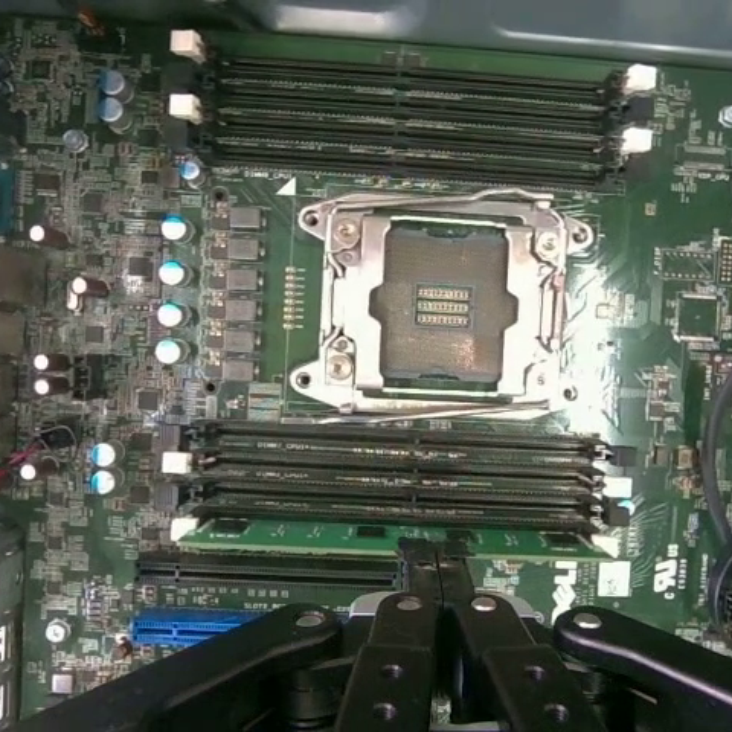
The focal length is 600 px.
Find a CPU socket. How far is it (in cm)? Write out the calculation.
Pixel: (443, 288)
Edges: (322, 301), (563, 301)
Size in the image = 563 - 322 = 241 px
Physical size ~ 8.3 cm
Depth = focal length * physical size / size in the image = 600 * 8.3 / 241 = 20.7 cm
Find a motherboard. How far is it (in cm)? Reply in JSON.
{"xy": [374, 293], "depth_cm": 20.7}
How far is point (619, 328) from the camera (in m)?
0.21
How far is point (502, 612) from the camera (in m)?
0.10
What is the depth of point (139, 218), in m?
0.21
